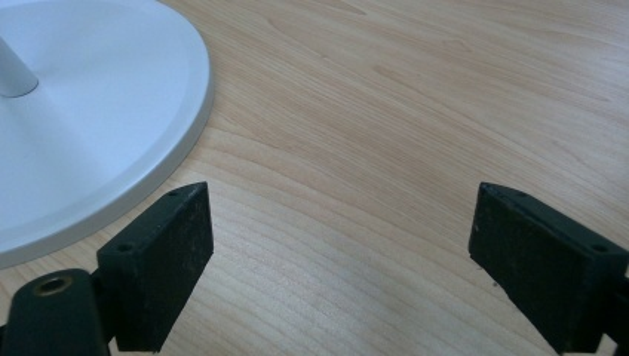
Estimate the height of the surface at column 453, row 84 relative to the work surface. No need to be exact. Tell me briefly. It's 0cm up.
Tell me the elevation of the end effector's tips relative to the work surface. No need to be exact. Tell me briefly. The tips are 4cm up.
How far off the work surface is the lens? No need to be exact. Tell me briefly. It's 14cm up.
